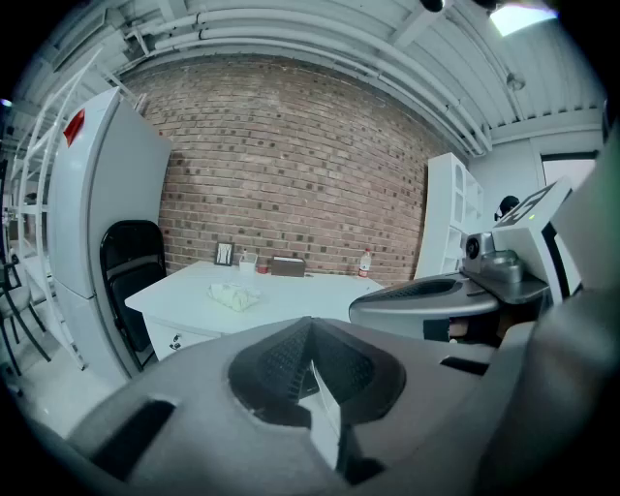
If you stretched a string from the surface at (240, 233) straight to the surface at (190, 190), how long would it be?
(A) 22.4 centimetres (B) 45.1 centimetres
B
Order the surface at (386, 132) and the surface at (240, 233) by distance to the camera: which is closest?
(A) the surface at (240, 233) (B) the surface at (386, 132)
A
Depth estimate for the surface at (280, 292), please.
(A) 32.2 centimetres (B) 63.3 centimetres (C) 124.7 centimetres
B
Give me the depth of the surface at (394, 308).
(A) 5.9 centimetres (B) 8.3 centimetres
B
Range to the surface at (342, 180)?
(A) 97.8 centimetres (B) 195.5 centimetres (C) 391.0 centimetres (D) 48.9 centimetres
A
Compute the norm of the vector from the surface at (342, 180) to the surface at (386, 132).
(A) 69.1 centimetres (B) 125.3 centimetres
A
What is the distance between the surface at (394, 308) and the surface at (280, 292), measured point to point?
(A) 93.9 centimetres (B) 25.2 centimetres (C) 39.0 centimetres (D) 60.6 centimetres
D
